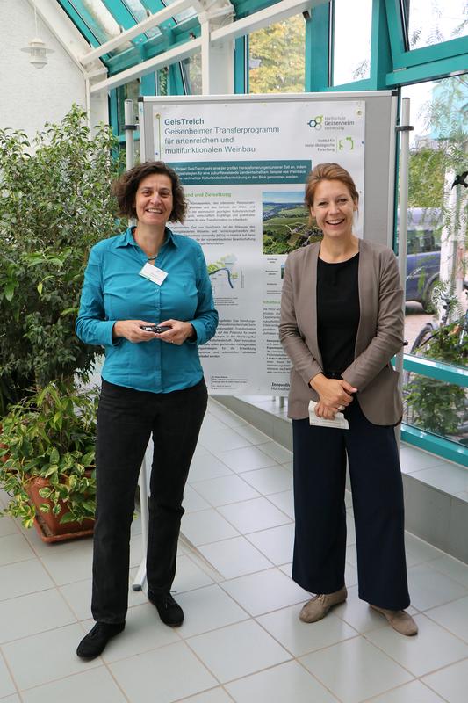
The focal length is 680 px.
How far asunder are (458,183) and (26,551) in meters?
2.78

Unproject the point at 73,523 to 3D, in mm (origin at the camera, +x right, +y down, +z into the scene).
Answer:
(-772, 825, 3252)

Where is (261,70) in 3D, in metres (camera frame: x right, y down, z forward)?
(0.21, -2.16, 5.20)

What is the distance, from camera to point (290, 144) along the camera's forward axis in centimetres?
267

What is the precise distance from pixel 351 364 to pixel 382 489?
48 centimetres

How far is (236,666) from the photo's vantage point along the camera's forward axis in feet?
7.55

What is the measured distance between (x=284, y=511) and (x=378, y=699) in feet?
4.71

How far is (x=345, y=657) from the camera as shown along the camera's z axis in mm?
2348

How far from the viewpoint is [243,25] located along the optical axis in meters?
4.89

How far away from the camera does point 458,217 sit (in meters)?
3.45

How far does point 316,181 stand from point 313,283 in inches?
13.8

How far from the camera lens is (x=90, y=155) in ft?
12.0

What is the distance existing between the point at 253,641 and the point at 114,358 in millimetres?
1140

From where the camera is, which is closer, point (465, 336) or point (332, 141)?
point (332, 141)

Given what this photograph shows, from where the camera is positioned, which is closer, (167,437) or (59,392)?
(167,437)

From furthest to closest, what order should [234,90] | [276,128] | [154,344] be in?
[234,90] > [276,128] > [154,344]

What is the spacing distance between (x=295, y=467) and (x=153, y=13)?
5534mm

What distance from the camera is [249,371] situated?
2.85 meters

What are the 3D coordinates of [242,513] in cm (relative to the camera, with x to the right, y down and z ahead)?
(5, 84, 352)

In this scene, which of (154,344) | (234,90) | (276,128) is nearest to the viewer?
(154,344)

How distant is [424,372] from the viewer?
3.65m

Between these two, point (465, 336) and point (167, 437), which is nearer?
point (167, 437)

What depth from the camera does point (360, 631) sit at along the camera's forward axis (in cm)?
250
